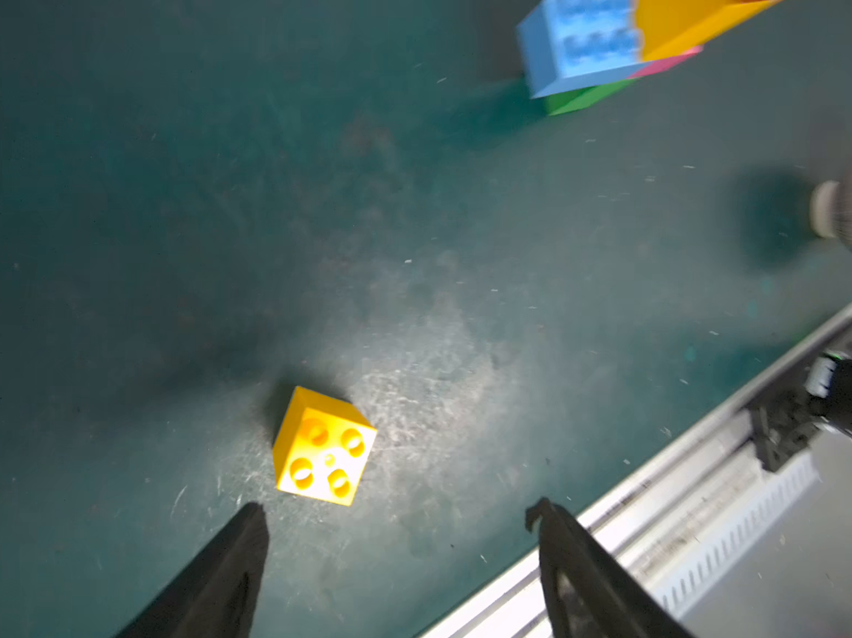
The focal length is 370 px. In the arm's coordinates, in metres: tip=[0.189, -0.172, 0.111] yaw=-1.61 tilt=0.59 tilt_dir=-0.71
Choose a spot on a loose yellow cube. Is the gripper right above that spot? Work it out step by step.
Loose yellow cube: at (325, 446)
Where the gripper would land: (348, 456)
Error right in the picture: about -0.009 m
Error up in the picture: about 0.005 m
Picture right, in the arm's axes = (cos(yaw), sin(yaw)) = (cos(-1.61), sin(-1.61)) = (-0.039, -0.999)
Picture up, in the arm's axes = (-sin(yaw), cos(yaw)) = (0.999, -0.039)
Move = error right * picture right + error up * picture up = -0.009 * (-0.039, -0.999) + 0.005 * (0.999, -0.039) = (0.005, 0.009) m
New position = tip + move = (0.189, -0.172) + (0.005, 0.009) = (0.194, -0.163) m
Length of the move = sqrt(0.005^2 + 0.009^2) = 0.010 m
Lined up (within 0.02 m)? 0.010 < 0.02, so yes
